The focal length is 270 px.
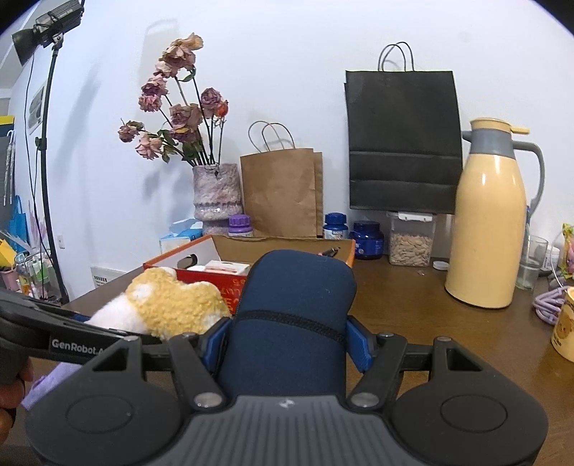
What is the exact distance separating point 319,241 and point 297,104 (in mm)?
386

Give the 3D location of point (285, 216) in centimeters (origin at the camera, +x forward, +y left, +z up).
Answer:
(63.9, 0.6, 10.3)

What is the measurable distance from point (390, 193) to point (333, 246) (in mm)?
166

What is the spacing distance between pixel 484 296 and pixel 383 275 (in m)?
0.21

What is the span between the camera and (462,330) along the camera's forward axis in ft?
0.99

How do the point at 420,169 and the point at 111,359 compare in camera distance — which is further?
the point at 420,169

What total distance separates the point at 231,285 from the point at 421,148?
1.497 ft

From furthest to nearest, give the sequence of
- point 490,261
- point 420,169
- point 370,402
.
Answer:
point 420,169 > point 490,261 > point 370,402

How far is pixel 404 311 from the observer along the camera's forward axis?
0.37m

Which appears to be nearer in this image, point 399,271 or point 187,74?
point 399,271

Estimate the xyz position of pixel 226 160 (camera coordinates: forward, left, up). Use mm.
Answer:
(728, 180, 289)

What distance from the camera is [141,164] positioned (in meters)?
0.83

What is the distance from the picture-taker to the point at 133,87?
0.75 m

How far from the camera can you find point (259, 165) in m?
0.64

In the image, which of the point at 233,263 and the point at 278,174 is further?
the point at 278,174

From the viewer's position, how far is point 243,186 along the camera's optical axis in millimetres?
691

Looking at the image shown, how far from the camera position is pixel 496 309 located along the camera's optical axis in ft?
1.11

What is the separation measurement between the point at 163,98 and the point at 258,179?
49.9 cm

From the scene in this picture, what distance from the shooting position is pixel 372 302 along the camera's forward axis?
40.9cm

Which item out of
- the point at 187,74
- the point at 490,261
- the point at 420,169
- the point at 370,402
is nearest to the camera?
the point at 370,402

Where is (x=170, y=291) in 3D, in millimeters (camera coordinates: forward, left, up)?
(190, 90, -25)

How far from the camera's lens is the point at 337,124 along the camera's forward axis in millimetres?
609

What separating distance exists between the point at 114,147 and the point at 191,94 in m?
0.44
